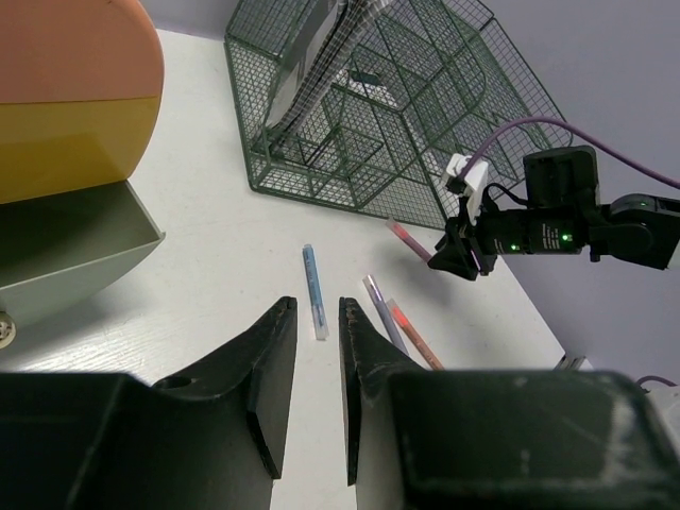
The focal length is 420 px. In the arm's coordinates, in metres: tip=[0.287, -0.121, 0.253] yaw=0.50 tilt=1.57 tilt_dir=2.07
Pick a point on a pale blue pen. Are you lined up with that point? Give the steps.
Pale blue pen: at (308, 252)
Spot straight below the gripper: (136, 454)
Error right in the picture ≈ 0.128 m
Error up in the picture ≈ 0.247 m
Picture right, in the arm's axes = (cos(yaw), sin(yaw)) = (cos(0.50), sin(0.50)) = (0.878, 0.479)
Picture up, in the arm's axes = (-sin(yaw), cos(yaw)) = (-0.479, 0.878)
Move = error right · picture right + error up · picture up = 0.128 · (0.878, 0.479) + 0.247 · (-0.479, 0.878) = (-0.006, 0.278) m
New position = tip + move = (0.287, -0.121) + (-0.006, 0.278) = (0.281, 0.157) m
Distance to move = √((-0.006)² + 0.278²) = 0.278 m
Lined up (within 0.02 m)? 0.278 ≥ 0.02, so no
